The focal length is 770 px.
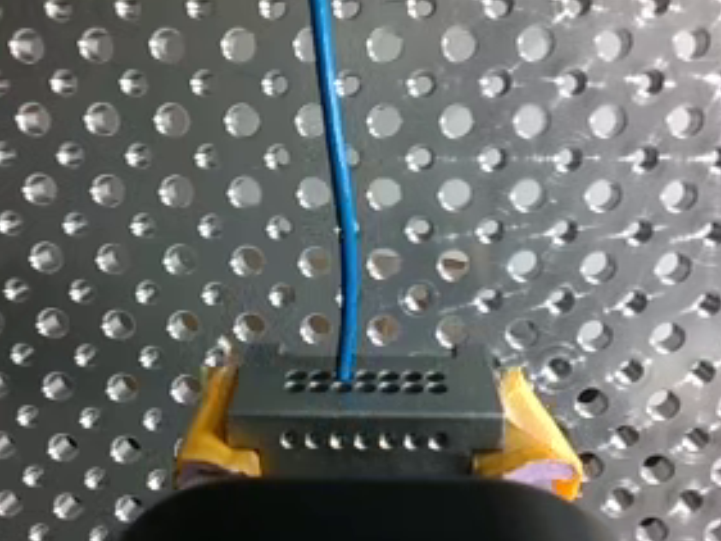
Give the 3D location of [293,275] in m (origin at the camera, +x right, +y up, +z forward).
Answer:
(-0.020, -0.002, 0.225)

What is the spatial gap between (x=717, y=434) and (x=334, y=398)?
0.15 meters

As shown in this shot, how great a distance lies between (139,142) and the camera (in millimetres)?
221

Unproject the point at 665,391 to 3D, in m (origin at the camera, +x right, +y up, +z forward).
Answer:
(0.089, -0.035, 0.225)

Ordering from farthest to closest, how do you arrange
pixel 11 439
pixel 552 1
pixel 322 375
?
pixel 11 439, pixel 552 1, pixel 322 375

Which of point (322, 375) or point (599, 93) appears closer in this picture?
point (322, 375)

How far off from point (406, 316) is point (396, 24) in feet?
0.27

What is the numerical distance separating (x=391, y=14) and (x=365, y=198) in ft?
0.16

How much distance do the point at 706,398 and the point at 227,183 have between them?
152 millimetres

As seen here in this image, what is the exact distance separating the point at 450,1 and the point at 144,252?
11.1 cm

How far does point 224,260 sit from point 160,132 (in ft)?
0.13

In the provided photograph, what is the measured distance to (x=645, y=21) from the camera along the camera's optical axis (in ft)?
0.68

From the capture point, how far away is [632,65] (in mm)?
208

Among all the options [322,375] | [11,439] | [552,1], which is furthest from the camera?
[11,439]

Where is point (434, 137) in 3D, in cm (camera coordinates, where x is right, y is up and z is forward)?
(2.1, 3.7, 21.5)

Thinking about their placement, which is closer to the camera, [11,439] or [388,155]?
[388,155]

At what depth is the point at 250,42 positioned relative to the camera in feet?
0.70

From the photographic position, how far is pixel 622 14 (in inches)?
8.10

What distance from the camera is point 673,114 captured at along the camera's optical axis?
211mm

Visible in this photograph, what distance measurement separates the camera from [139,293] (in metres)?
0.23

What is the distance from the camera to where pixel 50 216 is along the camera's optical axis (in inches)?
8.93

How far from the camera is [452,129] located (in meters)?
0.21

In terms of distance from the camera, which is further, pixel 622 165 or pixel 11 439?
pixel 11 439
